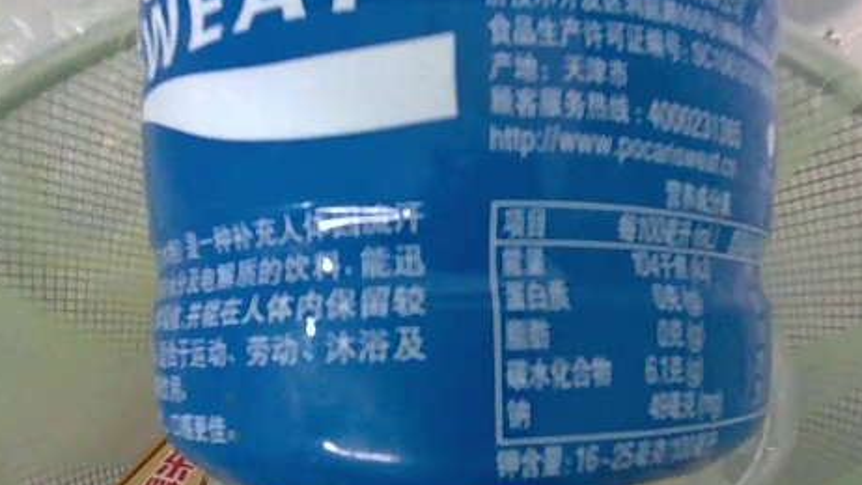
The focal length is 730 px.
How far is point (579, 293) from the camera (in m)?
0.062
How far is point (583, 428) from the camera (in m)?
0.062
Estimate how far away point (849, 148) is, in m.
0.171
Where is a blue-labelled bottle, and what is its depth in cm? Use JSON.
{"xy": [461, 84], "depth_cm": 5.8}
